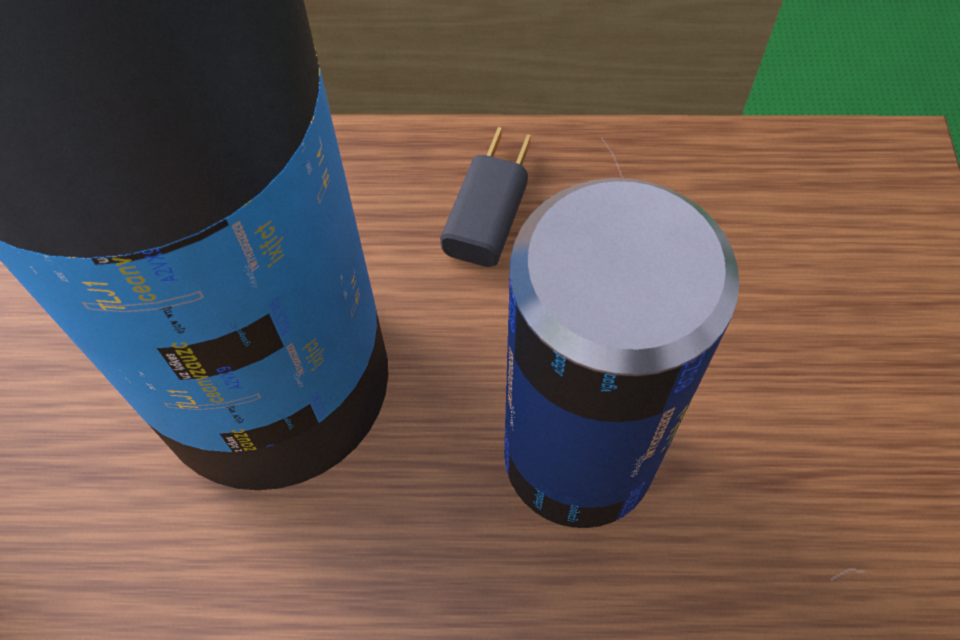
Query: Which is nearer in depth, the can at column 608, row 342 or the plug at column 485, row 207?
A. the can
B. the plug
Result: A.
Query: Note to self: check how much farther the point at column 800, row 615 is from the camera than the point at column 288, row 365.
A. 0.072 metres
B. 0.048 metres
C. 0.032 metres
Result: B.
Query: Of the point at column 421, row 386 and the point at column 656, row 209, which one is farther from the camera?
A. the point at column 421, row 386
B. the point at column 656, row 209
Result: A.
